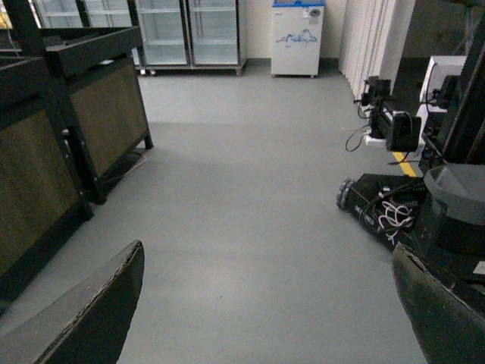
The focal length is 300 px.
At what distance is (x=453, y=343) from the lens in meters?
0.074

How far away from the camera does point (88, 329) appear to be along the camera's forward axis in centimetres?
7.0

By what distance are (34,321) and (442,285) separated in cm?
9.8

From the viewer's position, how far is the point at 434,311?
0.080m

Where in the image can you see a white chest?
[297, 38]

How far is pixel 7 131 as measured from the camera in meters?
1.000

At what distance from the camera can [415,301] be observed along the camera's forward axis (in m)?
0.087

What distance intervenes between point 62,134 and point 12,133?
0.725 feet

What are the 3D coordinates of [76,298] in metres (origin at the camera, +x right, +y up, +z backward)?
(-0.040, -0.027, -0.072)

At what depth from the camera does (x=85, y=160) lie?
1338 mm

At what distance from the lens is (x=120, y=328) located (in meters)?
0.084

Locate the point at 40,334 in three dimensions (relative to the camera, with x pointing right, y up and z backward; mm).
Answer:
(-42, -31, -61)

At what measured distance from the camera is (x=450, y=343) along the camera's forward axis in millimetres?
75
